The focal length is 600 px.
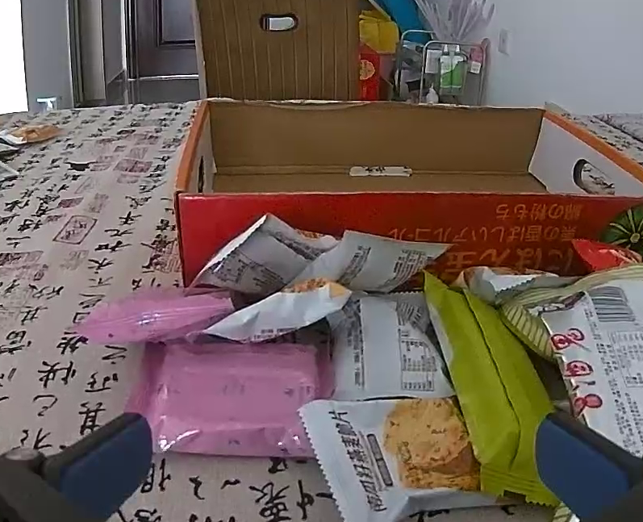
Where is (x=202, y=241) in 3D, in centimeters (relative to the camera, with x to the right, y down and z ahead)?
(-6.4, -1.0, 32.0)

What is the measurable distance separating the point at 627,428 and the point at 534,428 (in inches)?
1.43

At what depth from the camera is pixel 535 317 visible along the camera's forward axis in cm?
26.3

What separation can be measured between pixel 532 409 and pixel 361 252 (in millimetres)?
106

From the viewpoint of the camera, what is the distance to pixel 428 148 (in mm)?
545

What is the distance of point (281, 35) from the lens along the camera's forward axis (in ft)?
4.164

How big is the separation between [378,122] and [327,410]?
1.145ft

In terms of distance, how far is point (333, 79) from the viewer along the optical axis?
1340 mm

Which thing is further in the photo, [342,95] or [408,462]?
[342,95]

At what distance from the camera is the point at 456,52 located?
2.079 m

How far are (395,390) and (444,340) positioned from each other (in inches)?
1.42

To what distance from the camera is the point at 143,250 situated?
40.1 cm

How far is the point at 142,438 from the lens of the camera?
12.3 cm

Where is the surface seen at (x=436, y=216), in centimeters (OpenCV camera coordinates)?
(6.3, -2.5, 32.8)

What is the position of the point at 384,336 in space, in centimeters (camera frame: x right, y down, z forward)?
(3.0, 3.6, 28.5)

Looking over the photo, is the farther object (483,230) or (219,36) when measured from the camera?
(219,36)

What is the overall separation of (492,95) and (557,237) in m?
1.925

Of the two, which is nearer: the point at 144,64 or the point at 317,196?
the point at 317,196

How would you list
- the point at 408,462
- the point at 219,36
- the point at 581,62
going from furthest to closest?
1. the point at 581,62
2. the point at 219,36
3. the point at 408,462

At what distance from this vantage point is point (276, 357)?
267 mm

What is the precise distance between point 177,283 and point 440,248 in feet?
0.542

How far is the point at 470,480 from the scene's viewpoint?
216 millimetres

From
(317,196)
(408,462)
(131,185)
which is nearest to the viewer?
(408,462)
